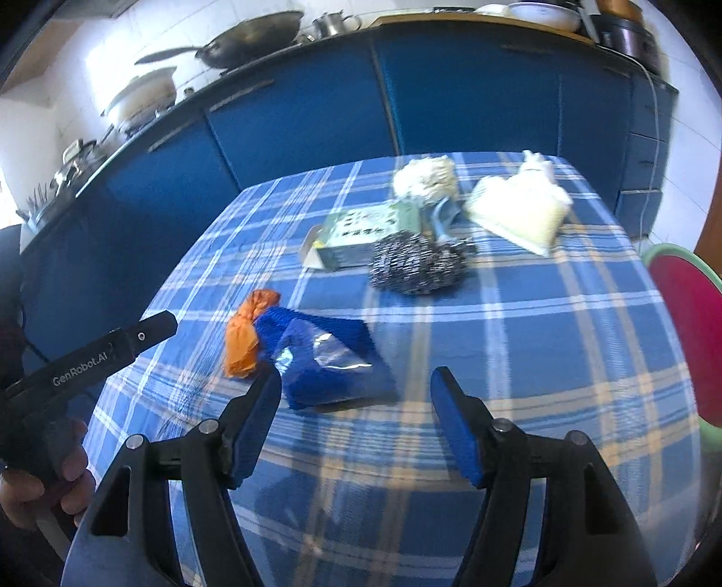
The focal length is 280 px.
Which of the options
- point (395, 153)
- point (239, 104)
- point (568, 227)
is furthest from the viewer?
point (395, 153)

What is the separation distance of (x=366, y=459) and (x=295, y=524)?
5.6 cm

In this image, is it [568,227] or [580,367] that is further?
[568,227]

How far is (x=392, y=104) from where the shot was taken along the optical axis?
1.566 feet

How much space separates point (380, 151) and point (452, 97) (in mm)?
213

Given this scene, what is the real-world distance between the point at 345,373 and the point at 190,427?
0.450ft

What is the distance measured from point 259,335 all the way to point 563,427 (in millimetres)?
183

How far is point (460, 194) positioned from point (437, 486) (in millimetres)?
270

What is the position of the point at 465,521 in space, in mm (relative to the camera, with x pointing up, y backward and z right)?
(-104, -91, 50)

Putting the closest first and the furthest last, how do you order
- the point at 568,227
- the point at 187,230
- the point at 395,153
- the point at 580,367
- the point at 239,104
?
the point at 580,367 → the point at 568,227 → the point at 239,104 → the point at 395,153 → the point at 187,230

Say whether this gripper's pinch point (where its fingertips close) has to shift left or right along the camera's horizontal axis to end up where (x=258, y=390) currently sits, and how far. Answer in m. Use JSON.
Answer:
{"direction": "left", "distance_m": 0.039}

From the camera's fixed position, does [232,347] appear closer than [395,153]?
Yes

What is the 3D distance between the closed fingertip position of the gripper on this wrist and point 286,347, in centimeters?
4.4

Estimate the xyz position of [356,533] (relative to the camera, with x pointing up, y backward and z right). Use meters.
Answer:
(-0.116, -0.100, -0.001)

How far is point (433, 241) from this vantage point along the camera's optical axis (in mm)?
175

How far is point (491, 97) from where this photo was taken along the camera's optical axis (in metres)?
0.452

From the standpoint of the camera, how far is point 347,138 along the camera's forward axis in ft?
1.740

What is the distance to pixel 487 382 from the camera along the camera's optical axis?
138 mm

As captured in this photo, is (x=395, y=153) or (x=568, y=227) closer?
(x=568, y=227)

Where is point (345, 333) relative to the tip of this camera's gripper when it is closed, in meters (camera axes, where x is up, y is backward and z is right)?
(0.018, -0.018, -0.008)

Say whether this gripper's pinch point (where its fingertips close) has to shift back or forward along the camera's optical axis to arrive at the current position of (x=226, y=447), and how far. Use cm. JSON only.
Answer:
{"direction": "back", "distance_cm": 6.2}

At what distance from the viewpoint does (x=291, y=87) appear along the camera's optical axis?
0.432 meters

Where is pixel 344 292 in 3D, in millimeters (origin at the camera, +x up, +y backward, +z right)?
(5, -216, -11)

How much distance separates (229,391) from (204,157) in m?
0.574

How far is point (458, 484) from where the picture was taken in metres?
0.105

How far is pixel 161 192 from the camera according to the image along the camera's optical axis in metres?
0.541

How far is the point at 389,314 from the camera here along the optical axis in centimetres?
18.9
